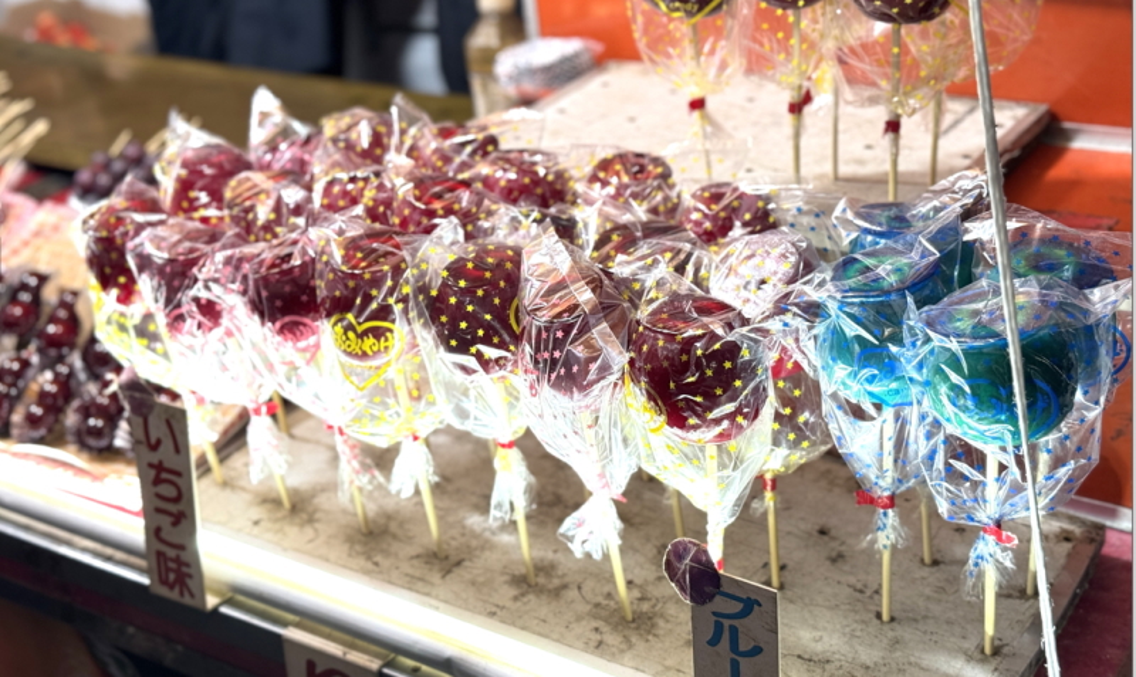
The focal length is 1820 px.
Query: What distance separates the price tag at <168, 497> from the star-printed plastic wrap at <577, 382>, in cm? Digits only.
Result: 34
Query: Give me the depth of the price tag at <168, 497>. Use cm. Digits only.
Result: 121
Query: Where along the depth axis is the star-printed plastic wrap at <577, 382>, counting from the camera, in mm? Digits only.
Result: 1010
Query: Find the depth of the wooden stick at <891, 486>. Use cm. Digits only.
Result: 107
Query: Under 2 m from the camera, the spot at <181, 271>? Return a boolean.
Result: true
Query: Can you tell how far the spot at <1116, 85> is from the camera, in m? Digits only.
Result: 1.45
